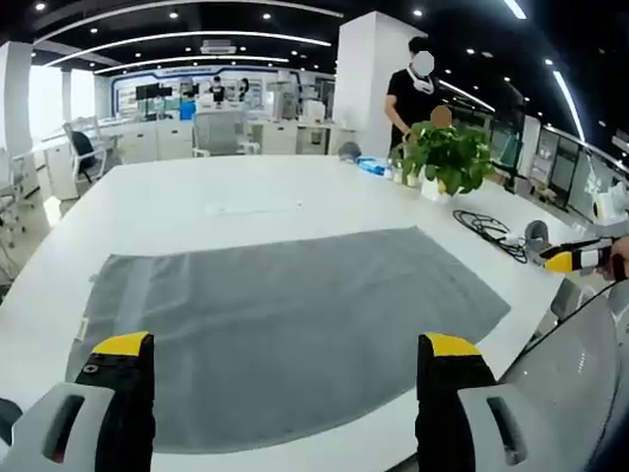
1. Depth estimate for the spot at (330, 134), please. Answer in meters. Number only.
3.77
2. The spot at (192, 143) is how far from the camera in meters? Number only.
2.29
3. quick q: the spot at (180, 34) under 2 meters from the cam? Write 1 for yes and 0 for no.
0
4. camera to the spot at (209, 383) distance pls
Answer in meters. Number only.
0.22
5. How far do you reckon the spot at (391, 165) is from the spot at (192, 143) in meters? Number only.
2.18
6. Compute the depth of the spot at (267, 72) in camera coordinates. Answer in meters. Number only.
5.39
7. Which object lies further away from the lens, the spot at (84, 288) or the spot at (391, 165)?
spot at (391, 165)
8. Report the point-to-point distance between the spot at (330, 134) and the spot at (209, 383). Answer in meters. Number only.
3.98
